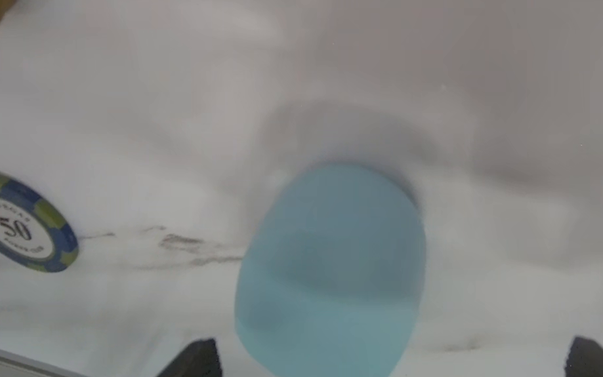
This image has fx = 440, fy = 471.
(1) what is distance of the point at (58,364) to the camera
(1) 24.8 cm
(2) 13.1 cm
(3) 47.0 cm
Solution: (1) 24.8 cm
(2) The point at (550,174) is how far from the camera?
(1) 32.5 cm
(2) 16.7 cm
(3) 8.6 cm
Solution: (3) 8.6 cm
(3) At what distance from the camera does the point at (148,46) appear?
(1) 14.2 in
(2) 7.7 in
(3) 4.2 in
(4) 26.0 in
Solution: (3) 4.2 in
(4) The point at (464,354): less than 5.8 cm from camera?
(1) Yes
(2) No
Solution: (2) No
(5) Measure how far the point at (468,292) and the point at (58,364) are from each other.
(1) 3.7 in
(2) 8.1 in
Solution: (2) 8.1 in
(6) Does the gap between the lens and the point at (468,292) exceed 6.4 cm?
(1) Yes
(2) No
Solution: (1) Yes
